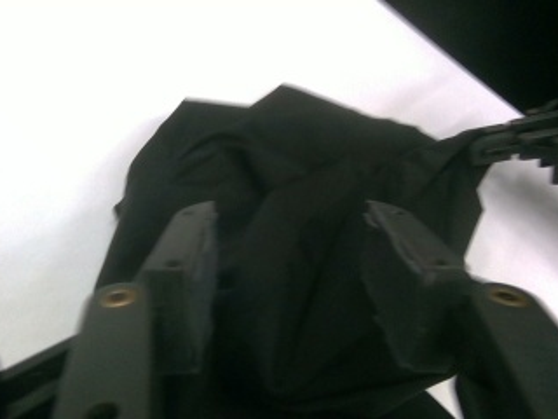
At what distance from the camera does the spot at (215,39) appear? A rough figure will do.
0.32 metres
Is the spot at (98,267) farther from the camera than the spot at (257,21), or is it the other way around?
The spot at (257,21)
Measure the straight-line distance from the spot at (98,267) to the spot at (553,255). A rough figure will do.
0.35 metres
How far away does the spot at (530,262) sit from the point where this was shot? A rough figure will do.
0.31 metres
Let me know the depth of the spot at (553,255). A rough figure will do.
0.33 metres
Of the two, the spot at (520,299) and the spot at (478,154), which one is farther back?
The spot at (478,154)
How far are the spot at (478,154) and the spot at (530,262) from each other? A rough figure will do.
0.10 metres
